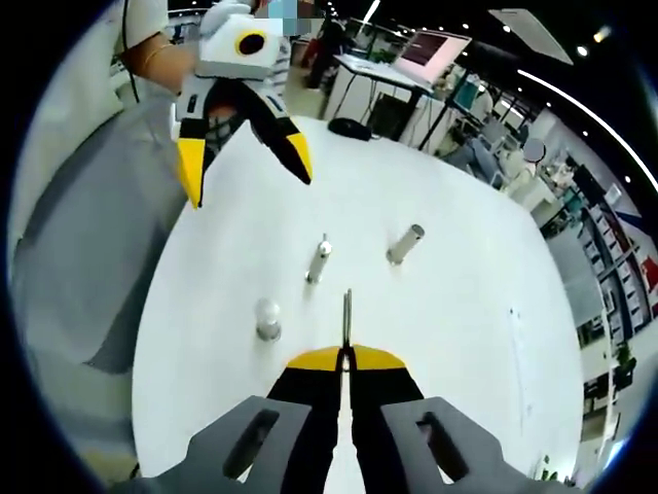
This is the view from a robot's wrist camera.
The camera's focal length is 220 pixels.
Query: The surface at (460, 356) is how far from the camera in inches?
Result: Looking through the camera, the surface at (460, 356) is about 9.6 in away.
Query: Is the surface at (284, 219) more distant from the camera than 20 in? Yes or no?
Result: no
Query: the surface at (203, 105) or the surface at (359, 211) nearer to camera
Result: Of the surface at (203, 105) and the surface at (359, 211), the shallower in depth is the surface at (203, 105).
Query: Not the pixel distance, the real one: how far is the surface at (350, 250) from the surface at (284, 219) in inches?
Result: distance from the surface at (350, 250) to the surface at (284, 219) is roughly 3.8 in
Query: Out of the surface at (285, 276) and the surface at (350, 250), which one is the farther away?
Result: Comparing the surface at (350, 250) and the surface at (285, 276), the more distant object is the surface at (350, 250).
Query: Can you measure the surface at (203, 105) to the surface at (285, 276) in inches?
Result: Measured in 3D, the distance from the surface at (203, 105) to the surface at (285, 276) is 7.6 in.
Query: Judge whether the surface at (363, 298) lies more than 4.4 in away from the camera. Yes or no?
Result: yes
